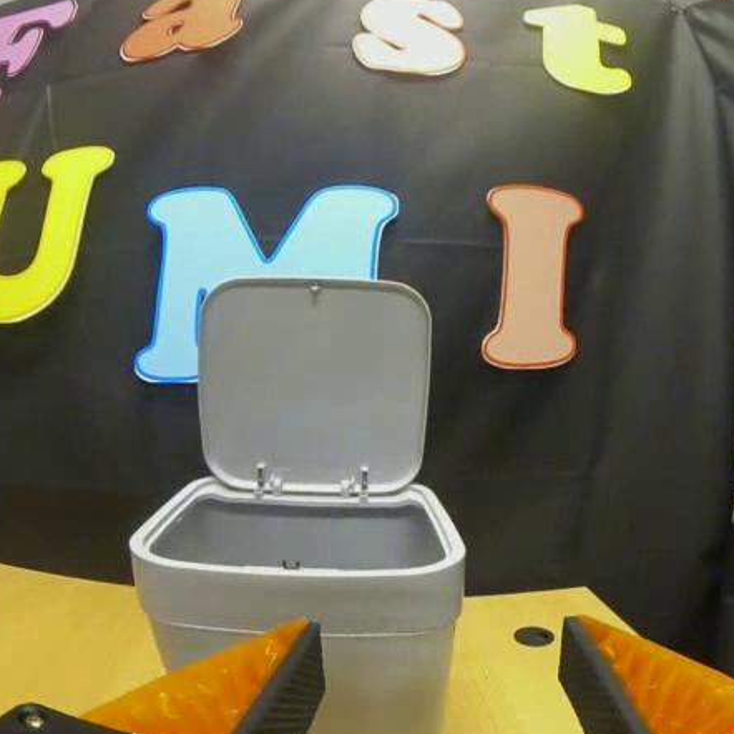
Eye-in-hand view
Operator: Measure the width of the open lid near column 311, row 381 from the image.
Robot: I'd say 19.6 cm.
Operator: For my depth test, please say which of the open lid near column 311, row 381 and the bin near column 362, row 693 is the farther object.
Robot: Looks like the open lid.
